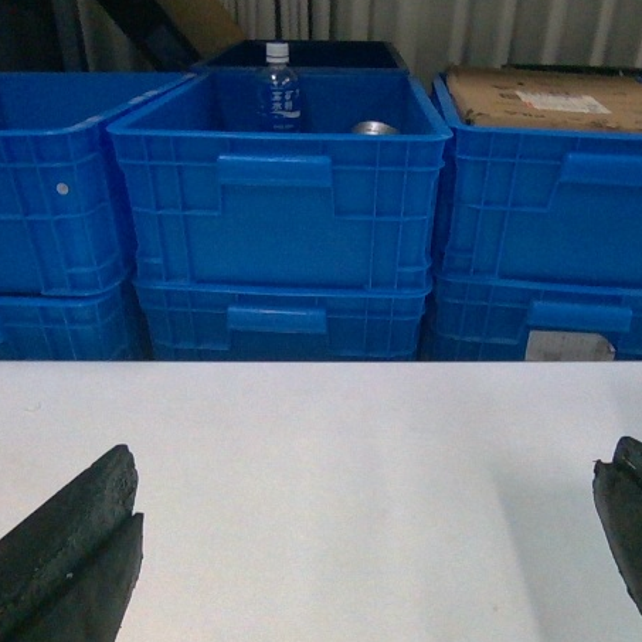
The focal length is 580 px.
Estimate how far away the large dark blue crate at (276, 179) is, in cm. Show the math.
Physical size ≈ 29.1 cm
Edge pixels: (127, 177), (436, 183)
Size in pixels = √((436 - 127)² + (183 - 177)²) = 309 px
Depth = focal length × physical size / size in pixels = 580 × 29.1 / 309 = 54.6 cm
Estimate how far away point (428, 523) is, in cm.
40.1
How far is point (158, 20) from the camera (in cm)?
123.6
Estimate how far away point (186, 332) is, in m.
0.629
